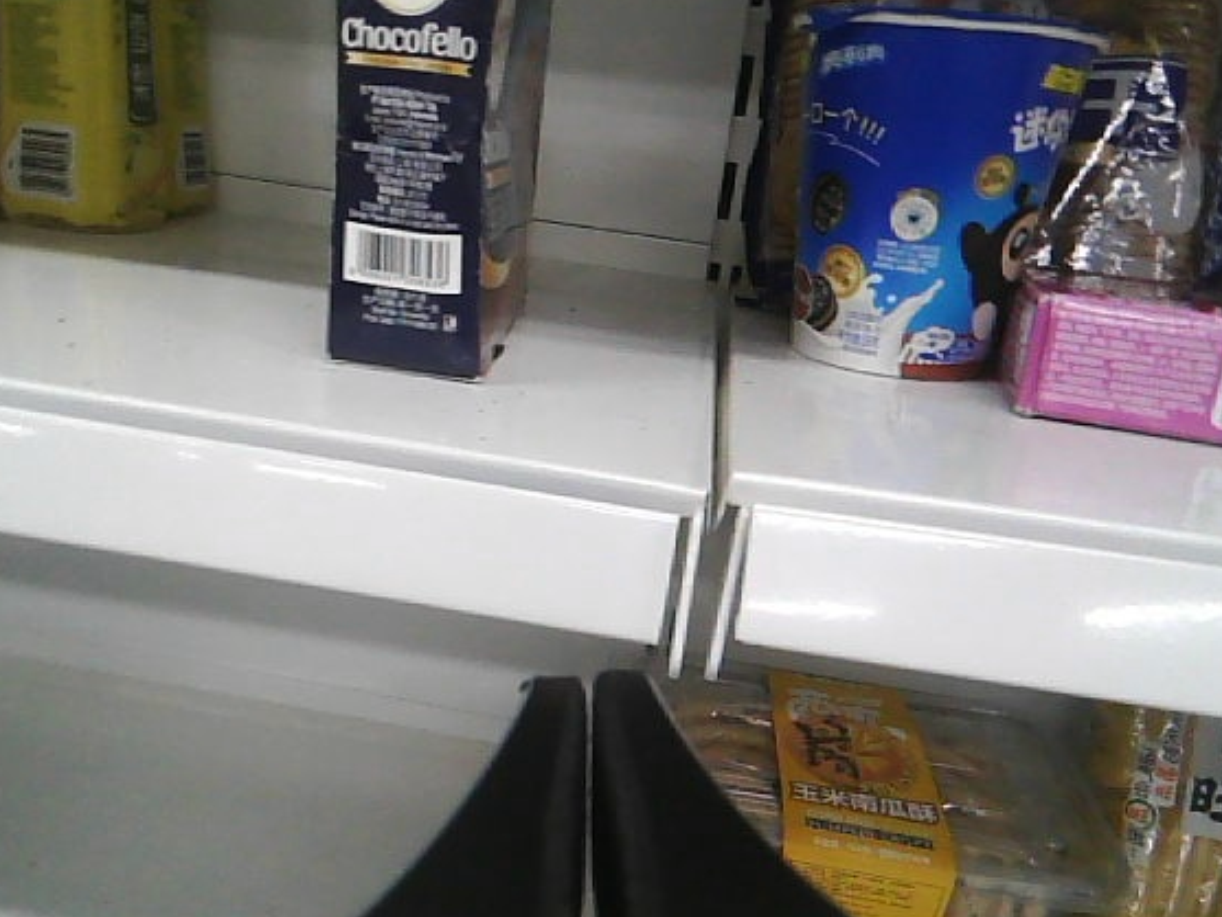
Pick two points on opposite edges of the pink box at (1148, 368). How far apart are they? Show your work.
True size ≈ 3.6 cm
Endpoints: (1139, 432), (1159, 302)
Size in the image = √((1159 - 1139)² + (432 - 302)²) = 132 px
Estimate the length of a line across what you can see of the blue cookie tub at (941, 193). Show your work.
True size ≈ 7.5 cm
Endpoints: (802, 176), (1042, 206)
Size in the image = √((1042 - 802)² + (206 - 176)²) = 242 px
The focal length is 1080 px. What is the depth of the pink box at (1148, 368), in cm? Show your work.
Depth = focal length × true size / size in the image = 1080 × 3.6 / 132 = 29.5 cm
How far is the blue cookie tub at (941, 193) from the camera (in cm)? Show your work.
Depth = focal length × true size / size in the image = 1080 × 7.5 / 242 = 33.5 cm
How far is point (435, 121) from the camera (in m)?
0.270
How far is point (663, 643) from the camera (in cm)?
23.3
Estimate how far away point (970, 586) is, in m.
0.210
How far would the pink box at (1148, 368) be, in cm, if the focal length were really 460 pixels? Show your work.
Depth = focal length × true size / size in the image = 460 × 3.6 / 132 = 12.5 cm
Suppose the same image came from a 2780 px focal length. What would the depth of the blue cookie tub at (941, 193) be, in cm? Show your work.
Depth = focal length × true size / size in the image = 2780 × 7.5 / 242 = 86.2 cm
